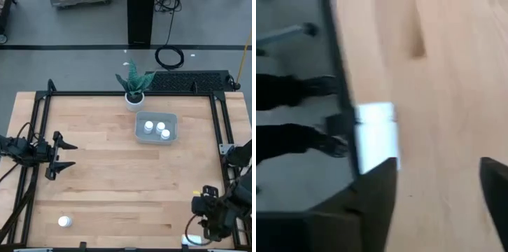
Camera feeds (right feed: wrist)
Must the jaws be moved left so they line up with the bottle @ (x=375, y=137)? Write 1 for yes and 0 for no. 1
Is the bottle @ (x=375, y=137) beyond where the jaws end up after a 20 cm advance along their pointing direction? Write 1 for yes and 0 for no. 0
